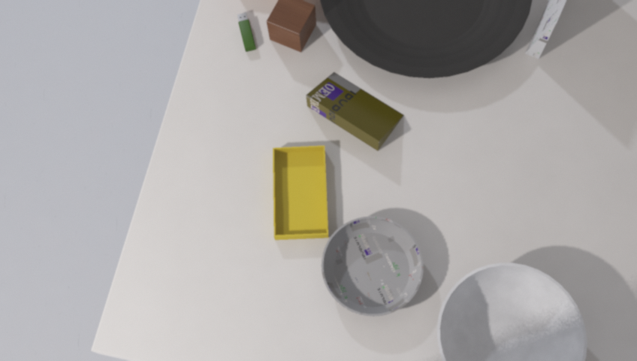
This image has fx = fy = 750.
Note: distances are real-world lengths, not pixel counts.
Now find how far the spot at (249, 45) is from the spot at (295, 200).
21 cm

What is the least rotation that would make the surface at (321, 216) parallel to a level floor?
0°

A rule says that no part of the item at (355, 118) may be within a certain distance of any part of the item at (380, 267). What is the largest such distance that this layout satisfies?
9 cm

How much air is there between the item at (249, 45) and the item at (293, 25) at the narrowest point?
2 cm

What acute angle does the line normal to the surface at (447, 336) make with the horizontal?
37°

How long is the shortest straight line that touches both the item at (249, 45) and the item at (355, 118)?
10 cm

